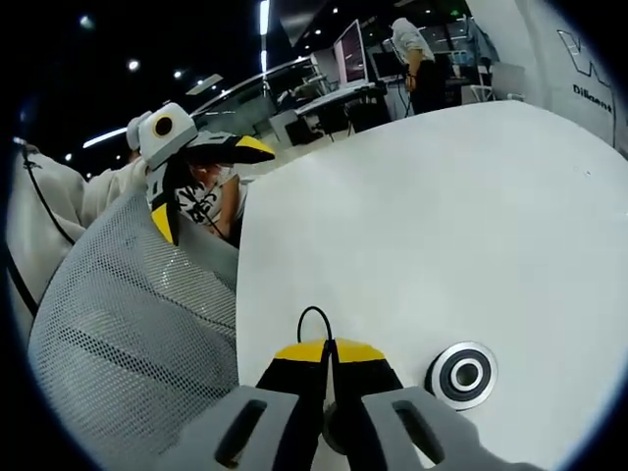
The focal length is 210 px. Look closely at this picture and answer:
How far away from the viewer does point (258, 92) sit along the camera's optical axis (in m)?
3.697

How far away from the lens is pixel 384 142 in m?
0.387

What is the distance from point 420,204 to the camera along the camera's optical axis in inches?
8.43

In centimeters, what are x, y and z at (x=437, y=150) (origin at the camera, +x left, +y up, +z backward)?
(-19.6, 15.6, -29.3)

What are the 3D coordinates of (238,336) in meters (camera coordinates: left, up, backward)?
(0.081, -0.091, -0.175)

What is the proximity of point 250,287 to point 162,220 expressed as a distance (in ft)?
0.393

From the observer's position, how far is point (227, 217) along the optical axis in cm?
81.1

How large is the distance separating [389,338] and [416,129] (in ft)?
1.498

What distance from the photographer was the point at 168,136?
171mm

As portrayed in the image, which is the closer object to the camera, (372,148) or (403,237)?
(403,237)

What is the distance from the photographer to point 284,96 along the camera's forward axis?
3.026 m

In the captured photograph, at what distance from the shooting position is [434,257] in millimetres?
161

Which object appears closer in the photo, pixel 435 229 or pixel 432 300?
pixel 432 300

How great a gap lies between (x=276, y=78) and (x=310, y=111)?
417.2 centimetres

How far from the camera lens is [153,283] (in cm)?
16.0

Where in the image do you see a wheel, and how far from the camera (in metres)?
(463, 373), 0.077 metres

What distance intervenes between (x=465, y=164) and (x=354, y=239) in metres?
0.211

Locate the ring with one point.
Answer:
(315,319)
